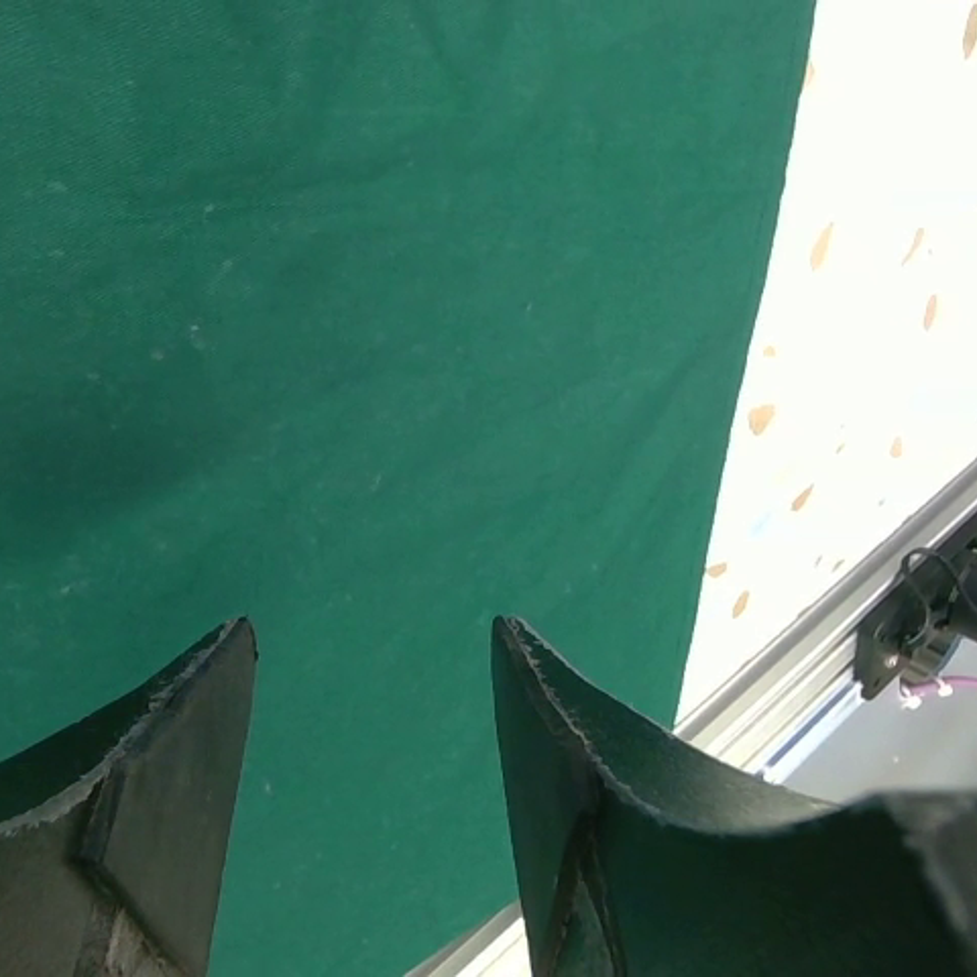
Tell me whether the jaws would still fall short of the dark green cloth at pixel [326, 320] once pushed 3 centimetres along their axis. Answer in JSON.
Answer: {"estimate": true}
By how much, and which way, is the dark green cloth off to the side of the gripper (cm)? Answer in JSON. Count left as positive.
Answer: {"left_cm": 1.3}
